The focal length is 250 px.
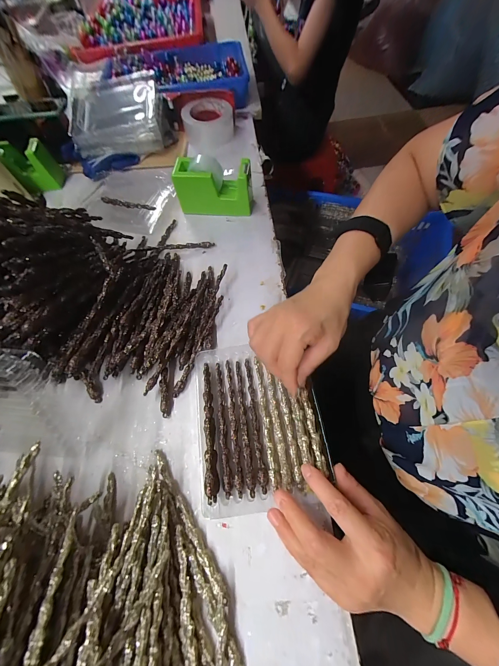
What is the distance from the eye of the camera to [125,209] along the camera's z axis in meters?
0.450

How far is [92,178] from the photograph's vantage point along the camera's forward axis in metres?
0.530

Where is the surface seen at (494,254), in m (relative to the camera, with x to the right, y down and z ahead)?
(0.178, -0.057, 0.183)

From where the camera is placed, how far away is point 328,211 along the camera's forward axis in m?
0.931

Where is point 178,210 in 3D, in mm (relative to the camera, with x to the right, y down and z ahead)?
(-136, -233, 477)

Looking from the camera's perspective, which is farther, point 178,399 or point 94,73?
point 94,73

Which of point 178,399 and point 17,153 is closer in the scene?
point 178,399

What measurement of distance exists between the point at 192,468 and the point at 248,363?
0.461ft

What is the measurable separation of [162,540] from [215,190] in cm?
47.4

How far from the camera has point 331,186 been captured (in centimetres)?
145.5

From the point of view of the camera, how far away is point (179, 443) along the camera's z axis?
0.991ft

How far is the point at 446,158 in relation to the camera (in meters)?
0.269

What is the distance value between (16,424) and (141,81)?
676 millimetres

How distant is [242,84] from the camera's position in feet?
1.852

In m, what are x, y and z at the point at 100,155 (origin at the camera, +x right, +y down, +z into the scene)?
(-0.312, -0.372, 0.526)

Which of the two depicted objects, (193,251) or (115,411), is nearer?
(115,411)

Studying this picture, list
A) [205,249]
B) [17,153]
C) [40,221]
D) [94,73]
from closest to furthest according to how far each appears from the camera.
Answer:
[40,221], [205,249], [17,153], [94,73]

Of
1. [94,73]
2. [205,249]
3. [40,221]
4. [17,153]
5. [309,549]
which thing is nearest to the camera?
[309,549]

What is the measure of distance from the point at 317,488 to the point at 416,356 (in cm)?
15.5

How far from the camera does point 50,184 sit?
0.519m

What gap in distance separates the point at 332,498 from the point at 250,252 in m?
0.360

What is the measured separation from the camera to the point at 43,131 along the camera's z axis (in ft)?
1.754

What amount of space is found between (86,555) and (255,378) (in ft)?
0.739
